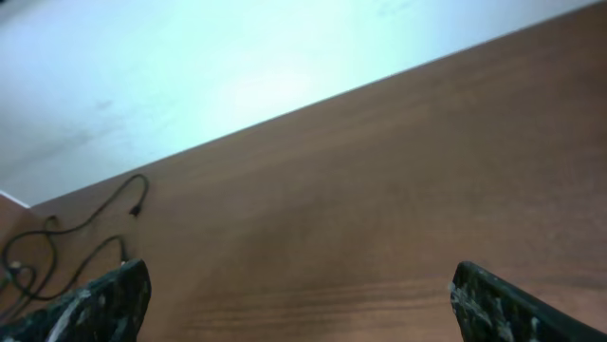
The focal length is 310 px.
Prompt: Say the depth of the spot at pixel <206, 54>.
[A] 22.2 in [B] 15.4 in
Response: A

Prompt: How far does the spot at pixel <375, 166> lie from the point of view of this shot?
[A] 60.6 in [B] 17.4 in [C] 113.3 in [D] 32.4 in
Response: B

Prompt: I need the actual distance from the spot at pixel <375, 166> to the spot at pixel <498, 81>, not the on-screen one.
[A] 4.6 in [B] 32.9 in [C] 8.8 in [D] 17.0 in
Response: C

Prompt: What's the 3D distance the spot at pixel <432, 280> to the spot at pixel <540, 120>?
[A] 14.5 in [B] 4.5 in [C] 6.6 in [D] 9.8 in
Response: D

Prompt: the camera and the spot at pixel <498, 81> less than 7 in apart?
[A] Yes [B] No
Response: B

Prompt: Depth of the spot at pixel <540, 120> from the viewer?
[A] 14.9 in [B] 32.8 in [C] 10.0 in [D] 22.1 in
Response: A

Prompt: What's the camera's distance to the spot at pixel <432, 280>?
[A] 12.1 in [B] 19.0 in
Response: A

